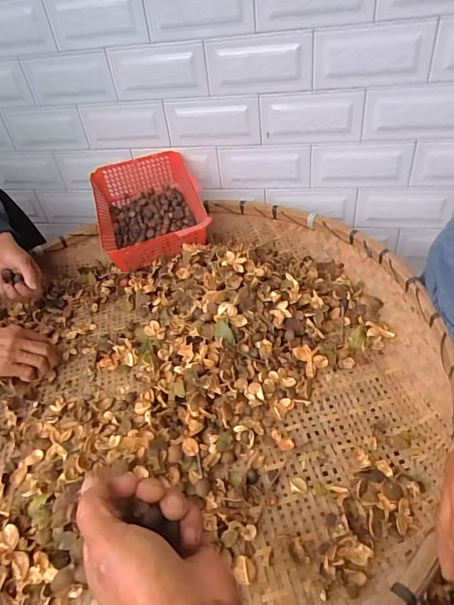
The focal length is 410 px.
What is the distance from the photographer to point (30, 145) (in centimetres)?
104.4

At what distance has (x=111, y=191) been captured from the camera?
94.2 centimetres

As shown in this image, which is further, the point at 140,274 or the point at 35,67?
the point at 35,67

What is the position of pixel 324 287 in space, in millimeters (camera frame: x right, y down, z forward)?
(167, -25, 707)

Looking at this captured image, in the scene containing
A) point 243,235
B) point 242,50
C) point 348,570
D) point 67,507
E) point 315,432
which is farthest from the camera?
point 243,235

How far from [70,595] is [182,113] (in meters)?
0.84

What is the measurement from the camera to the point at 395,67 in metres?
0.73

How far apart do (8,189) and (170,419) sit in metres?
0.93

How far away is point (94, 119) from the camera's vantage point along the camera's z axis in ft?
3.13

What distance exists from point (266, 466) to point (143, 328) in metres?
0.33

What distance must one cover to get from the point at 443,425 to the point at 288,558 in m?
0.24

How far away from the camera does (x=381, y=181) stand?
0.87 meters

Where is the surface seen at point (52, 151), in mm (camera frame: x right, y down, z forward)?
(-436, -377, 1030)

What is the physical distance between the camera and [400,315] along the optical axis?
2.106ft

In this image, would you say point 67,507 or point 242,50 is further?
point 242,50

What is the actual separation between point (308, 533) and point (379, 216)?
68.1cm

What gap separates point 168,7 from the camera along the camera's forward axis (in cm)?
80.0

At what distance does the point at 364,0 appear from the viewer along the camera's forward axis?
0.68m

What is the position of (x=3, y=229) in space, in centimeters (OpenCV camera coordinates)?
(-42.9, -13.9, 79.0)

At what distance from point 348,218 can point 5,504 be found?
82.3 centimetres

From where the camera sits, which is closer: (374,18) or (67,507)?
(67,507)

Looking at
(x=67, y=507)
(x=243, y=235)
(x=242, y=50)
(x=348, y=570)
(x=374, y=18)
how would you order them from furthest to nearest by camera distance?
(x=243, y=235)
(x=242, y=50)
(x=374, y=18)
(x=67, y=507)
(x=348, y=570)

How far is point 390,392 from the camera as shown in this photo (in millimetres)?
560
